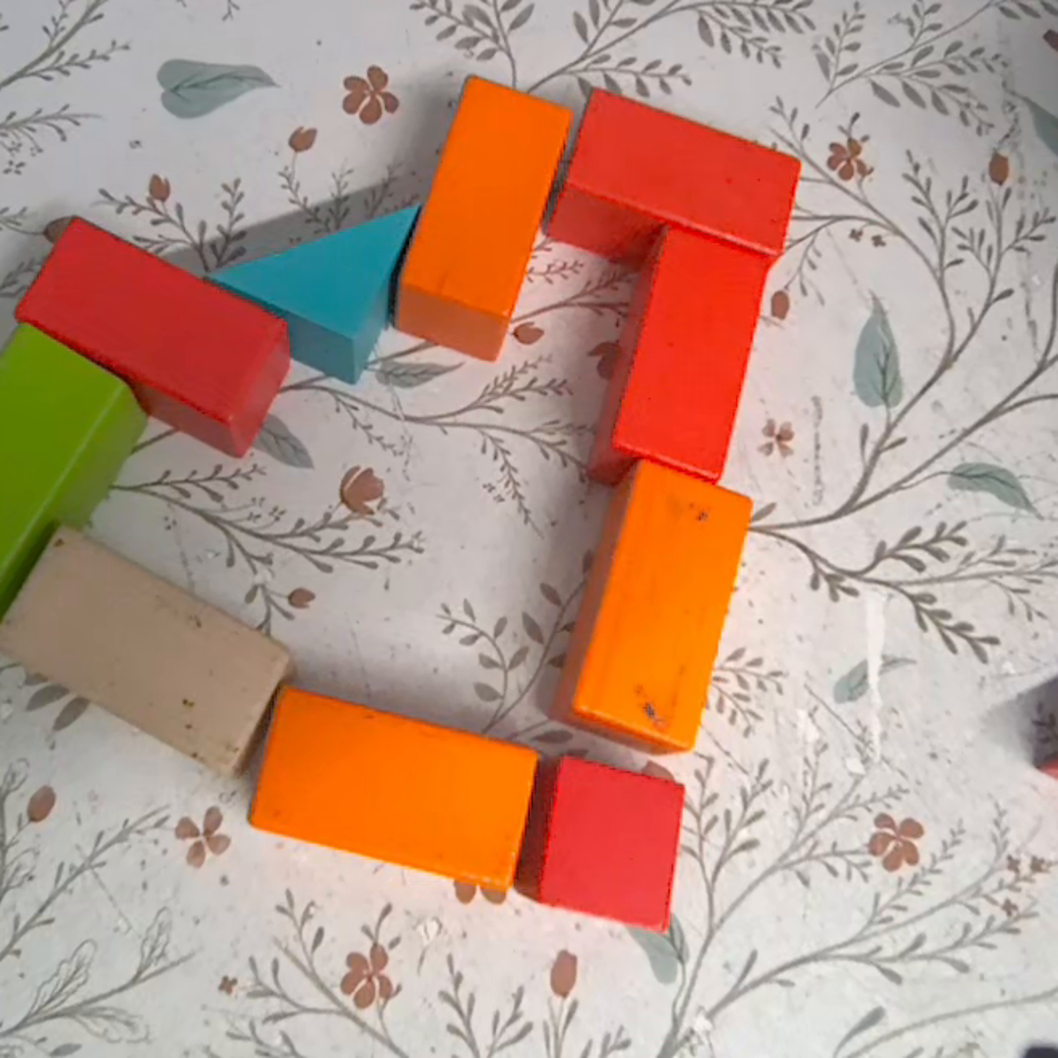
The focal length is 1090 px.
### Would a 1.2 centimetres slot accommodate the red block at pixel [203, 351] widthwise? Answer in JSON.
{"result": false}

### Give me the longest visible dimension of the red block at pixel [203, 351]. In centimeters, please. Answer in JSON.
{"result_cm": 6.2}

